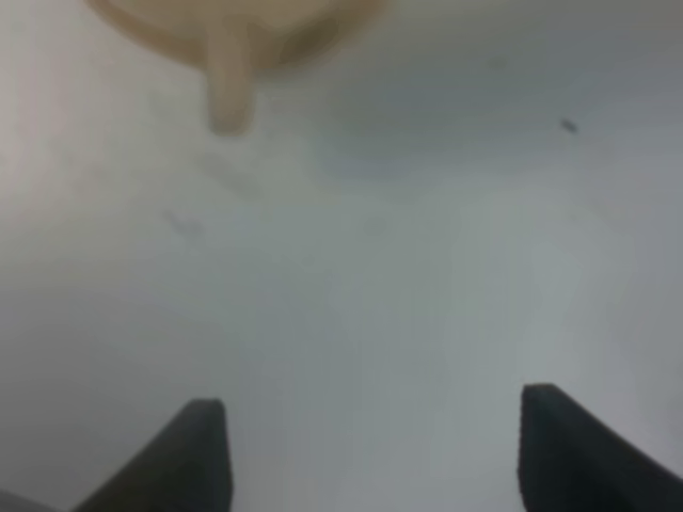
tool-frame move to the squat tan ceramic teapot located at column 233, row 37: 33 mm left, 59 mm up, 112 mm forward
